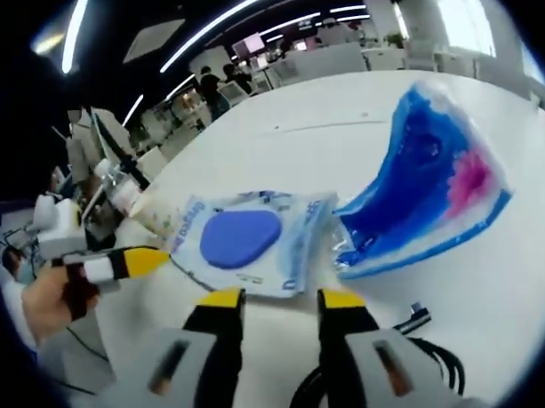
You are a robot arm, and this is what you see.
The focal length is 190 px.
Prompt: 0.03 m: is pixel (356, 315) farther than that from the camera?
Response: Yes

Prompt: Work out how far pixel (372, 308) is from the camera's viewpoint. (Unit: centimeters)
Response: Approximately 10.5 cm

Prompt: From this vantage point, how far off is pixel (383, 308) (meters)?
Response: Approximately 0.101 m

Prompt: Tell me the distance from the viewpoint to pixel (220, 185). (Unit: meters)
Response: Approximately 0.324 m

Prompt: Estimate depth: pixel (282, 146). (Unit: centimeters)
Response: Approximately 33.2 cm

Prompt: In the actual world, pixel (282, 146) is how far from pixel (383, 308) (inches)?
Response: Approximately 11.8 in

